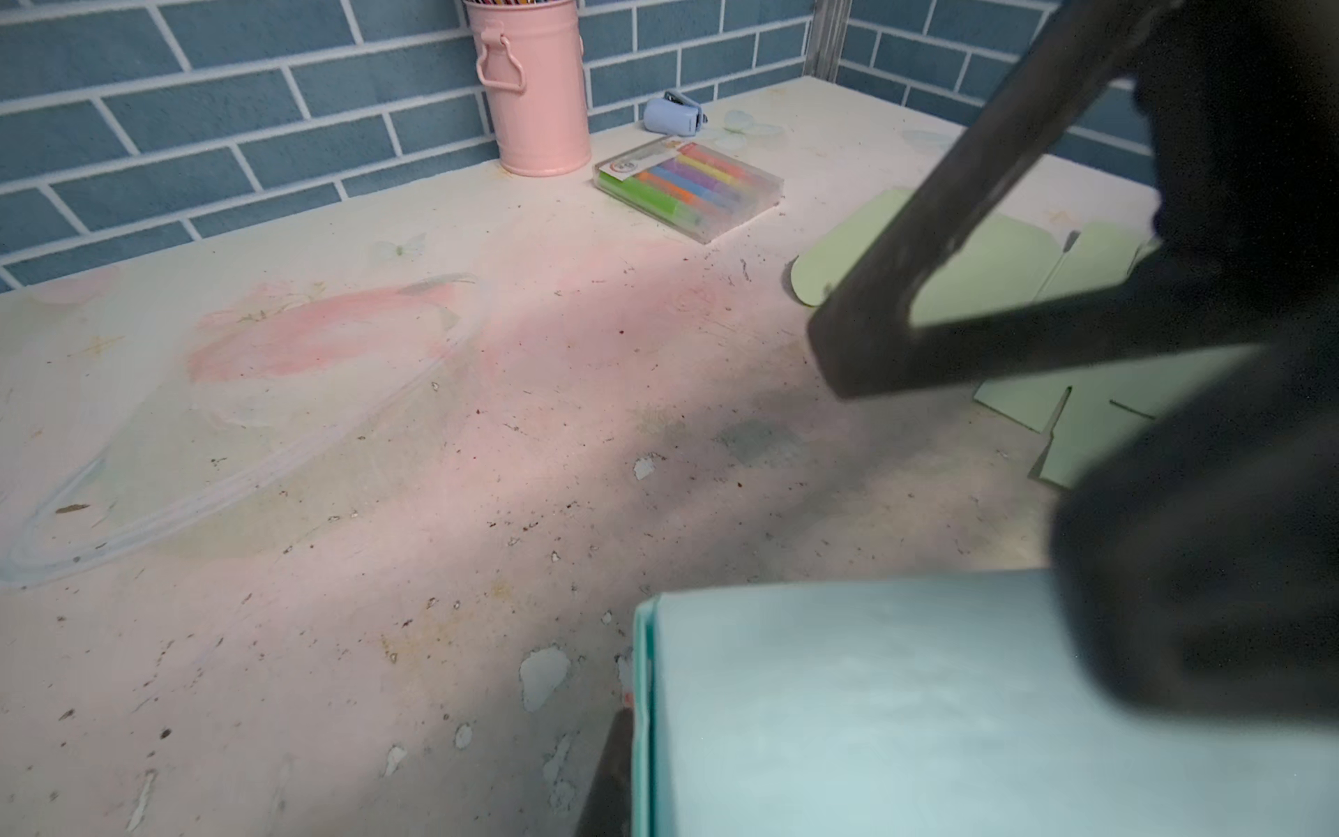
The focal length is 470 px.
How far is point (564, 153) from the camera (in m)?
0.451
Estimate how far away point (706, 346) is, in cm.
29.9
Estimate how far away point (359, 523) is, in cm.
22.5
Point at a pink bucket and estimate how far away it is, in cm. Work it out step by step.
Position in the image: (527, 42)
Edge pixels: (487, 91), (583, 76)
Span in pixels = sqrt((583 - 487)**2 + (91 - 76)**2) = 97 px
Real span ~ 8.6 cm
Distance = focal length * real span / span in pixels = 470 * 8.6 / 97 = 41.7 cm
